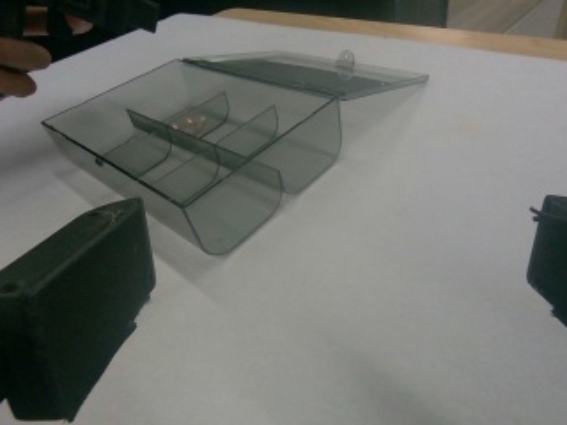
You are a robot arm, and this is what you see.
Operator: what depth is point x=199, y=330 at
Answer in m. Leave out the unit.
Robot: 0.185
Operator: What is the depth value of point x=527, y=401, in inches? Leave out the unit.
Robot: 5.2
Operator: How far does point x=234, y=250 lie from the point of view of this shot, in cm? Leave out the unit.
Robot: 22.0
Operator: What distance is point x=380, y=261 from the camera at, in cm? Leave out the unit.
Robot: 19.3
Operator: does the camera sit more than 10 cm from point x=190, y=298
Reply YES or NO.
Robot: YES.
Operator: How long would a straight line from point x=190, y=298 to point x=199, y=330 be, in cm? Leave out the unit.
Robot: 2.1
